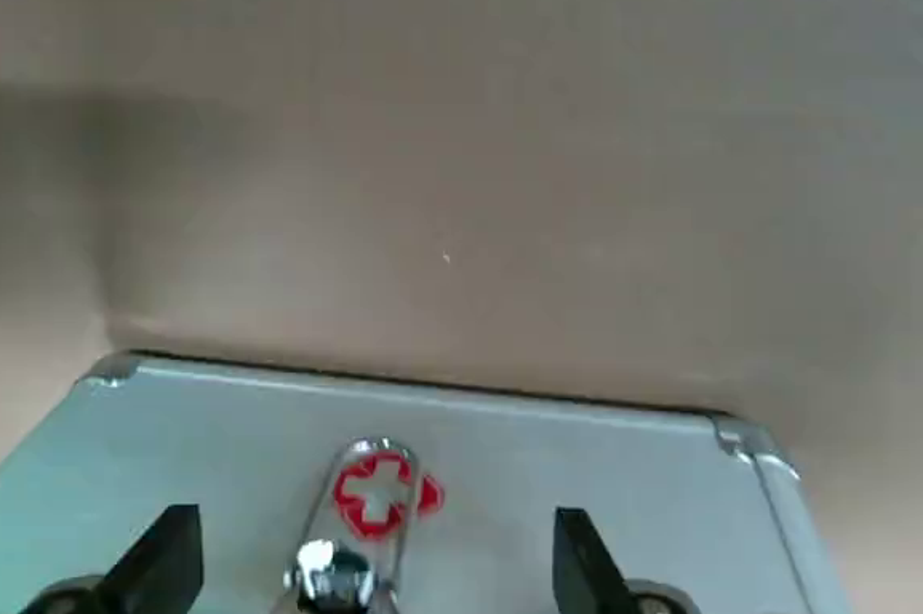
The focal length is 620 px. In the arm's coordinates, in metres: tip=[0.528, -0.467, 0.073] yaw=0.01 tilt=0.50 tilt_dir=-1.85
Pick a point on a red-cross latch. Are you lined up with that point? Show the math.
Red-cross latch: pixel (386, 494)
Where the gripper would land: (381, 518)
Error right in the image ~ -0.002 m
Error up in the image ~ -0.011 m (measured in the arm's xy plane; from this camera angle, the point appears above the landing spot)
Image right, in the arm's axes = (cos(yaw), sin(yaw)) = (cos(0.01), sin(0.01)) = (1.000, 0.010)
Image up, in the arm's axes = (-sin(yaw), cos(yaw)) = (-0.010, 1.000)
Move = error right * image right + error up * image up = -0.002 * (1.000, 0.010) + (-0.011) * (-0.010, 1.000) = (-0.002, -0.011) m
Goal = tip + move = (0.528, -0.467) + (-0.002, -0.011) = (0.526, -0.478) m
Length of the move = sqrt((-0.002)**2 + (-0.011)**2) = 0.011 m
Lined up (within 0.02 m)? 0.011 < 0.02, so yes
